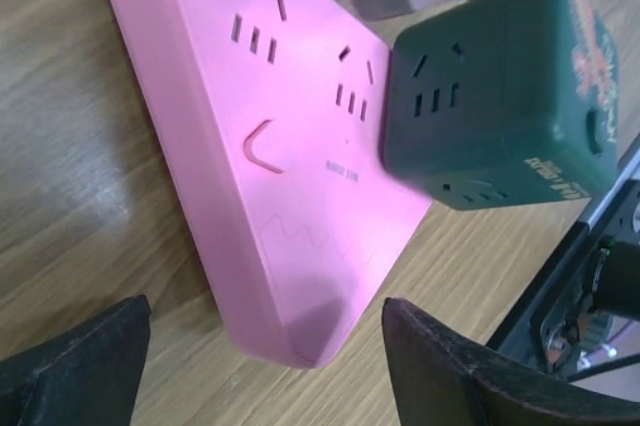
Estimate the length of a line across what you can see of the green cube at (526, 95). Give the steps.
Actual size: about 7.5 cm
Opposite edges: (384, 110), (617, 87)
Apparent size = sqrt((617 - 384)^2 + (110 - 87)^2) = 234 px
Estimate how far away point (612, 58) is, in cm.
16.0
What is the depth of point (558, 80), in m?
0.131
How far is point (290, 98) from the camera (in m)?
0.142
